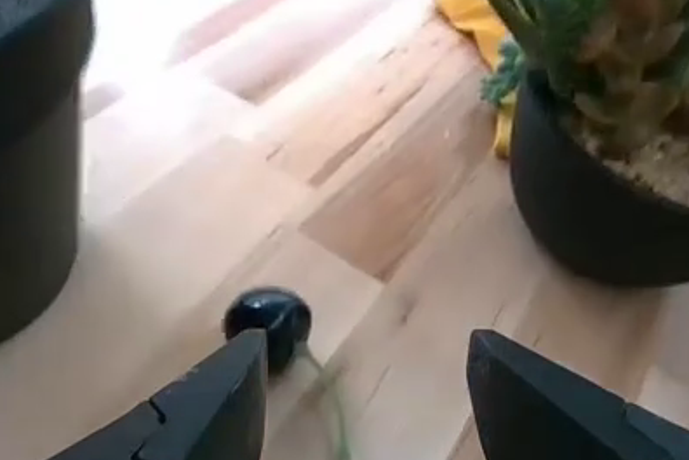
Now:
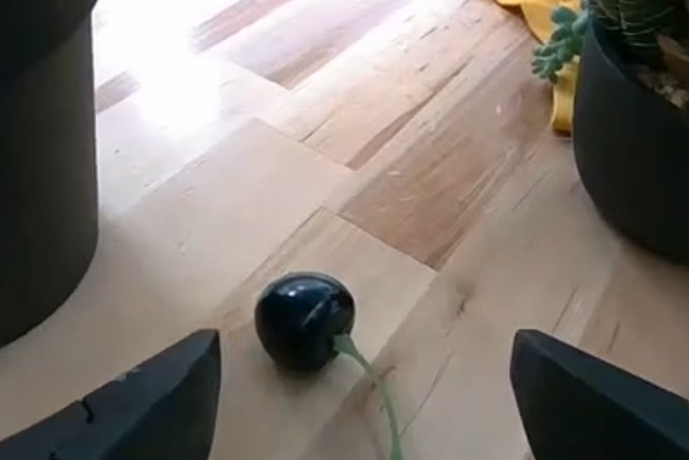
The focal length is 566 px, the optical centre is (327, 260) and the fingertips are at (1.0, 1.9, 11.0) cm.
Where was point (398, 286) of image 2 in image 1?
[349, 297]
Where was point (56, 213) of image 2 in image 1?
[46, 232]
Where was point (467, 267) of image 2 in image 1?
[411, 281]
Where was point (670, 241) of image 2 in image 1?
[589, 262]
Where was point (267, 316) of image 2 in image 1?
[235, 325]
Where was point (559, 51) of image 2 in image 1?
[503, 81]
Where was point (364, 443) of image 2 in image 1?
[316, 436]
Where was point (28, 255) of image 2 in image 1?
[20, 270]
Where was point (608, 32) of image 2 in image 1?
[537, 82]
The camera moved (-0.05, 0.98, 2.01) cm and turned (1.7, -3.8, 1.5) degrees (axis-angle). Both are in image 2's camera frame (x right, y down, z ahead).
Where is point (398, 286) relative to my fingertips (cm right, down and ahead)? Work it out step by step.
In image 1: (349, 297)
Lens distortion: small
Without the rotation = (349, 297) rotated by (-1.7, 3.8, -1.5) degrees = (388, 313)
Shift in y = 313 - 286 = 27 px
Pixels from centre = 313 - 260 = 53 px
Depth = (focal length * move down - pixels from centre * move ahead) / shift = (566 * 0.98 - 53 * 2.01) / 27 = (554.68 - 106.53) / 27 = 448.15 / 27 = 16.6 cm
Right of the camera = (x - centre x) * depth / focal length = (398 - 327) * 16.6 / 566 = 2.1 cm
Down from the camera = (y - centre y) * depth / focal length = (286 - 260) * 16.6 / 566 = 0.8 cm
Offset = (right, down, depth) - fingertips = (2.1, 0.8, 16.6) - (1.0, 1.9, 11.0) = (1.1, -1.1, 5.6) cm
If I closed now, would that point be between the fingertips? no
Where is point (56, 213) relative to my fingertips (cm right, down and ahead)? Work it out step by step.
In image 1: (46, 232)
Lens distortion: small
Without the rotation = (46, 232) rotated by (-1.7, 3.8, -1.5) degrees = (91, 256)
Shift in y = 256 - 213 = 43 px
Pixels from centre = 256 - 260 = -4 px
Depth = (focal length * move down - pixels from centre * move ahead) / shift = (566 * 0.98 - (-4) * 2.01) / 43 = (554.68 - (-8.04)) / 43 = 562.72 / 43 = 13.1 cm
Right of the camera = (x - centre x) * depth / focal length = (56 - 327) * 13.1 / 566 = -6.3 cm
Down from the camera = (y - centre y) * depth / focal length = (213 - 260) * 13.1 / 566 = -1.1 cm
Offset = (right, down, depth) - fingertips = (-6.3, -1.1, 13.1) - (1.0, 1.9, 11.0) = (-7.3, -3.0, 2.1) cm
If I closed now, would that point be between the fingertips? no
